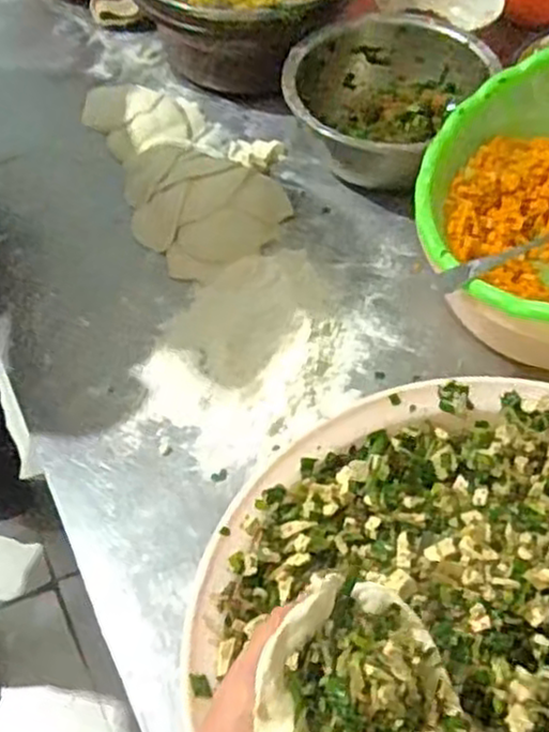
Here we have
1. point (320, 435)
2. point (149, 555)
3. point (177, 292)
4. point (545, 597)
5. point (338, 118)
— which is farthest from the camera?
point (338, 118)

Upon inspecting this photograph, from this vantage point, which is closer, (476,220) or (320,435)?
(320,435)

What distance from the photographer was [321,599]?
344mm

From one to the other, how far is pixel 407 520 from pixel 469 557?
0.179ft

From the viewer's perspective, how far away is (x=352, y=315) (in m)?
0.73

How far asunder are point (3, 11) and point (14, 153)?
0.28 metres

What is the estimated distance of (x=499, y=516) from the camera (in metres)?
0.47

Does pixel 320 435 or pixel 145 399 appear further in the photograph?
pixel 145 399

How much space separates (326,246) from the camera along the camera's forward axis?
0.78 metres

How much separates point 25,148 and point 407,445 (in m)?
0.58

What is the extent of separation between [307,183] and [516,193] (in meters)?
0.22

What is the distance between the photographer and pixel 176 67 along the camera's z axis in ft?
3.14

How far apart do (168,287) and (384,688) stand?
0.51 meters

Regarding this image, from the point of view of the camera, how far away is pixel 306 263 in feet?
2.53

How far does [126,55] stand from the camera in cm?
98.5

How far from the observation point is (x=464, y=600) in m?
0.42

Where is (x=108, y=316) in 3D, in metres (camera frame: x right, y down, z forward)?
(-0.156, -0.045, 0.749)

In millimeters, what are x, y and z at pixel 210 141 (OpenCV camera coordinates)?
(-69, -242, 886)

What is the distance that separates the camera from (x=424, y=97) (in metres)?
0.88

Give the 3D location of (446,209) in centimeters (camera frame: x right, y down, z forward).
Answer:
(15.3, -13.6, 69.9)

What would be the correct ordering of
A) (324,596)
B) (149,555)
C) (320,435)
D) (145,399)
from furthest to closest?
(145,399)
(149,555)
(320,435)
(324,596)

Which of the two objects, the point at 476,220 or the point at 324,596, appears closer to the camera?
the point at 324,596

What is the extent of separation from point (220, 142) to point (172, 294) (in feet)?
0.72
